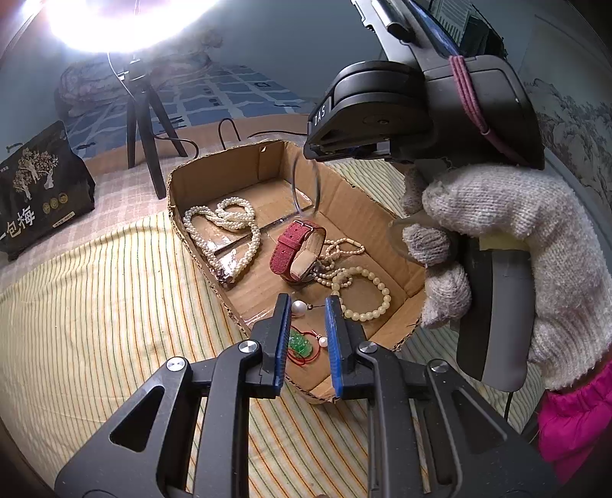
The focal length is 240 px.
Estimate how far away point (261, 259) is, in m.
0.24
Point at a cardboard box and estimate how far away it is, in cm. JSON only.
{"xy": [256, 172], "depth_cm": 30.4}
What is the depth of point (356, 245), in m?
0.27
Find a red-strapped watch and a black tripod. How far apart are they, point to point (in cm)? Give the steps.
Red-strapped watch: at (298, 248), depth ≈ 18.9 cm
Black tripod: at (137, 78), depth ≈ 19.0 cm
Gap in the image plane ≈ 30.5 cm
Depth gap = 19.0 - 18.9 = 0.1 cm
Straight-line distance = √(gap in the image plane² + depth gap²) = √(30.5² + 0.1²) = 30.5 cm
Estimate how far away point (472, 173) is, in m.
0.07
